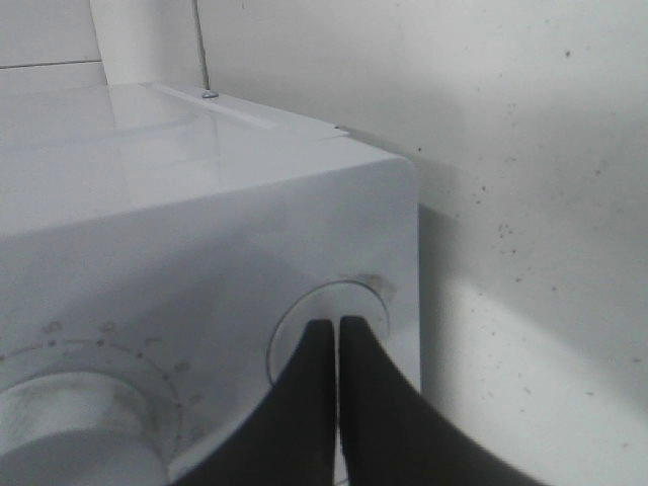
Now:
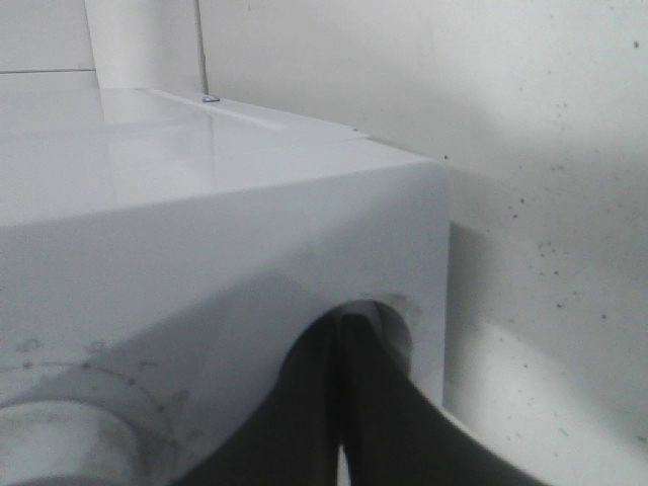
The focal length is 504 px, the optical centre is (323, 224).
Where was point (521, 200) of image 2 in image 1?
[483, 188]
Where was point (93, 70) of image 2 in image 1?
[99, 61]
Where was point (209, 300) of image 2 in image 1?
[202, 285]
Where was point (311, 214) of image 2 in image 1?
[289, 207]
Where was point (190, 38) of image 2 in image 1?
[190, 32]
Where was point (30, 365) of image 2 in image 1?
[54, 343]
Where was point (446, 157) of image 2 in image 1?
[419, 149]
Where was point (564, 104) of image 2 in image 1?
[514, 101]
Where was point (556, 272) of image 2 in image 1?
[513, 251]
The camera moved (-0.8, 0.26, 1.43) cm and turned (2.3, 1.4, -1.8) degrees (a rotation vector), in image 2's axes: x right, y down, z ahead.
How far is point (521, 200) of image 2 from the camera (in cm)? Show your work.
Same point in image 1: (483, 188)
Lens distortion: small
Without the rotation = (483, 188) rotated by (-2.3, -1.4, 1.8) degrees = (470, 213)
Shift in x = 470 - 521 = -51 px
Pixels from centre = 470 - 323 = 147 px
Depth = (focal length × move right - pixels from centre × move ahead) / shift = (504 × (-0.8) - 147 × 1.43) / (-51) = (-403.2 - 210.21) / (-51) = -613.41 / (-51) = 12.0 cm
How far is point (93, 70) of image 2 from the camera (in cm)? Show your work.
Same point in image 1: (99, 61)
Lens distortion: small
Without the rotation = (99, 61) rotated by (-2.3, -1.4, 1.8) degrees = (92, 74)
Shift in y = 74 - 70 = 4 px, too small to triangulate
Depth ≈ 76.8 cm
